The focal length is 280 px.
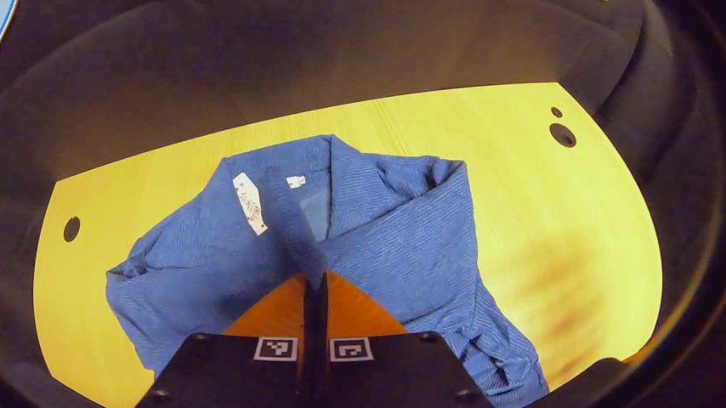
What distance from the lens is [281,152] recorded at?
0.297 meters

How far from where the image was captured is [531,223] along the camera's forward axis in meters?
0.277

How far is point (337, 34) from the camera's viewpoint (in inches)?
9.03

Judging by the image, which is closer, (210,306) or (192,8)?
(192,8)

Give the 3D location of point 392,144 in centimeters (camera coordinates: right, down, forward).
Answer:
(3.9, -8.5, 33.5)

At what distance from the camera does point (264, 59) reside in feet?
0.772

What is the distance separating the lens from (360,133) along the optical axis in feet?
1.123

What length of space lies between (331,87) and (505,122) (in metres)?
0.258

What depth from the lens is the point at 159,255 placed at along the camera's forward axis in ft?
0.777

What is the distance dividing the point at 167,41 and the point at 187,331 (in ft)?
1.081

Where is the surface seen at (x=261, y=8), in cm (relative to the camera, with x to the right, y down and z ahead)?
(-8.0, -19.5, 16.7)

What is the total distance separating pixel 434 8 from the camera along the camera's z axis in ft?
0.665

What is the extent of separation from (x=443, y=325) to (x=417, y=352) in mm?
173

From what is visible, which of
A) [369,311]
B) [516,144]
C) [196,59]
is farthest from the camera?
[516,144]

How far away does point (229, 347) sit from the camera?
70 mm

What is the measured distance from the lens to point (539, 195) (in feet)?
0.962

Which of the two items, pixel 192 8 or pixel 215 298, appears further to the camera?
pixel 215 298

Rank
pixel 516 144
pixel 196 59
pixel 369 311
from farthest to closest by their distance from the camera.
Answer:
pixel 516 144 → pixel 196 59 → pixel 369 311

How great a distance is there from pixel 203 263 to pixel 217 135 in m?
0.216

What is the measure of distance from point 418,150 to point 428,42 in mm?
153

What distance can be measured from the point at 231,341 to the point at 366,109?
1.162 ft

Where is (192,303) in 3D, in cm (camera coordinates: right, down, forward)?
(-16.7, 12.2, 22.1)

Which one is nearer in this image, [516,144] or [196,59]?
[196,59]
